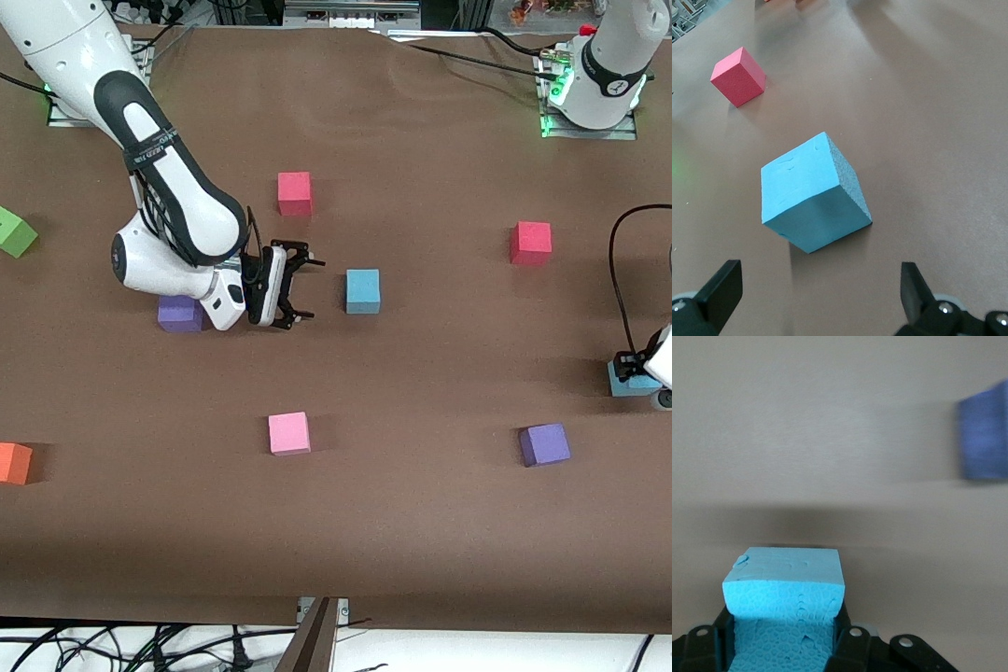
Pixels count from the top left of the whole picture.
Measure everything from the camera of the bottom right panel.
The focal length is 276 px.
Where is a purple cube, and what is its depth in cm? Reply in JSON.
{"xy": [995, 430], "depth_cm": 17.3}
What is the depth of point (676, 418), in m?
0.217
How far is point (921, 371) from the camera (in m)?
0.211
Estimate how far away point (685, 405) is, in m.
0.216
